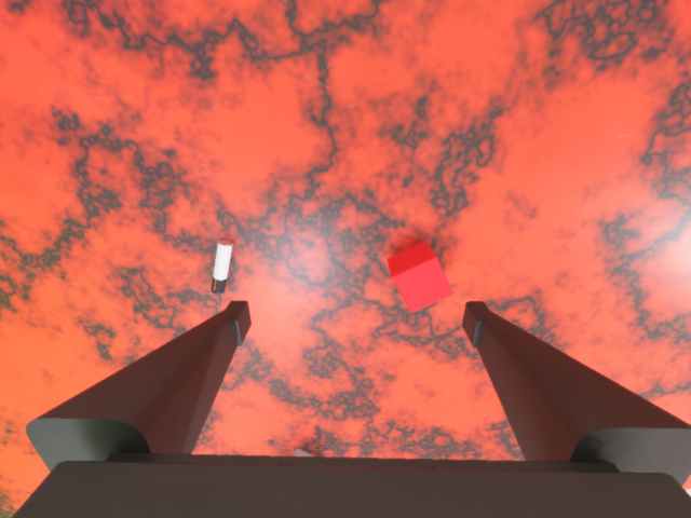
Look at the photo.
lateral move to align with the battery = left: 10.4 cm
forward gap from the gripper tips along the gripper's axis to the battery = 8.7 cm
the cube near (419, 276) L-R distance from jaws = right: 4.4 cm
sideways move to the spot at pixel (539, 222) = right: 13.6 cm
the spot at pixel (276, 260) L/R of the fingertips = left
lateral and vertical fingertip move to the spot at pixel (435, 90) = right: 5.0 cm, up: 10.4 cm
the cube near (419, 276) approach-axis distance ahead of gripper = 6.3 cm
